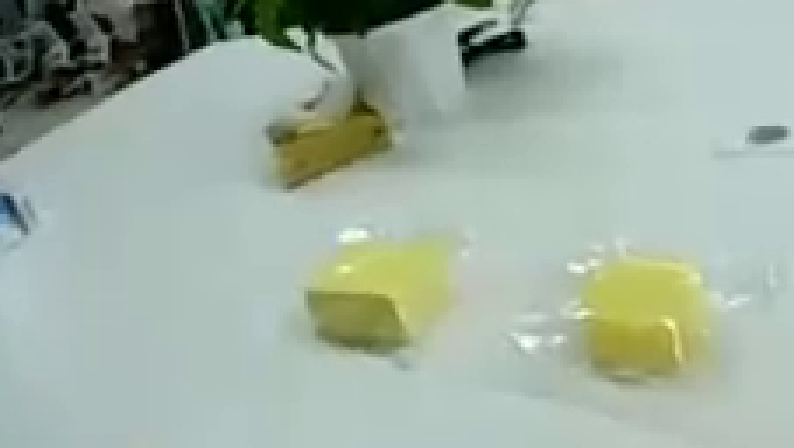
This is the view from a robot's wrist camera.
- How wide is the yellow block at pixel x=645, y=302 where the fingers would close on it (millimeters)? Roughly is fine.
- ~73 millimeters
- For this image, determine the depth of the yellow block at pixel x=645, y=302. Use millimeters. Roughly is fine.
- ~411 millimeters
